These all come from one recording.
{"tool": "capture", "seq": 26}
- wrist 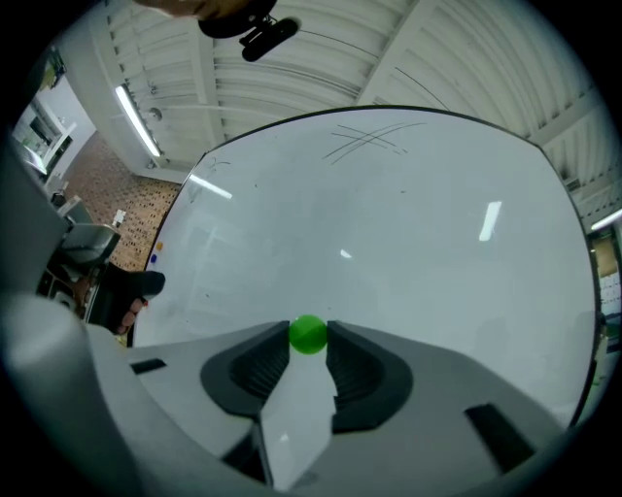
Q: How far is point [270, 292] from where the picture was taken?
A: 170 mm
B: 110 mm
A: A
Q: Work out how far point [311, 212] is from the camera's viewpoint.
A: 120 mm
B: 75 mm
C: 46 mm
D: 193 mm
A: D
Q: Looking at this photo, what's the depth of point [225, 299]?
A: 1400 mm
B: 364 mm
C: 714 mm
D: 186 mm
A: D
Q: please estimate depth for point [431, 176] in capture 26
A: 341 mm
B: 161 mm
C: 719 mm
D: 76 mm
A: B
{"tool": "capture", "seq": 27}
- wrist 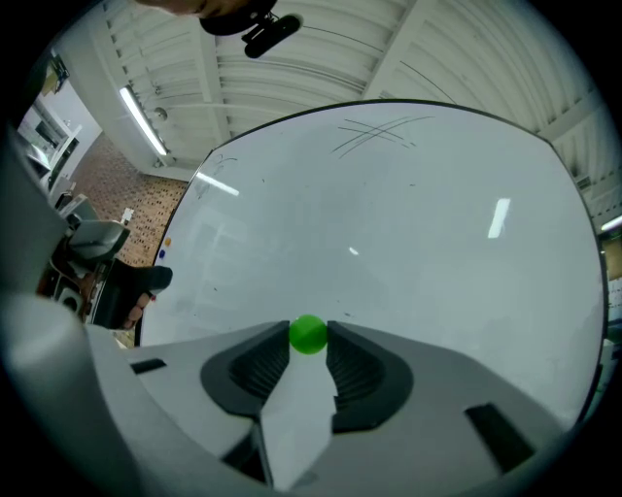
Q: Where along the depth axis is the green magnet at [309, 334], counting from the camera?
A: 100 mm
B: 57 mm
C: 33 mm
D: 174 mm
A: A
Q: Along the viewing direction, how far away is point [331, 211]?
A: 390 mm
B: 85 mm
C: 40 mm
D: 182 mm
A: D
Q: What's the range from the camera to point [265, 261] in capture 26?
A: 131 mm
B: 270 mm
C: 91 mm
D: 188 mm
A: D
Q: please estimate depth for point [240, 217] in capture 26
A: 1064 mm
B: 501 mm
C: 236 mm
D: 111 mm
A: C
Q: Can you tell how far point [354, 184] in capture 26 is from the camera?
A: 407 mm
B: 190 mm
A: B
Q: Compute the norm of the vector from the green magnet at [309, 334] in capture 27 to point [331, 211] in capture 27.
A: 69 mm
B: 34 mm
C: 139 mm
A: C
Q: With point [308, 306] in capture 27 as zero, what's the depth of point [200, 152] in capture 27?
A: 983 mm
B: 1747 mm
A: B
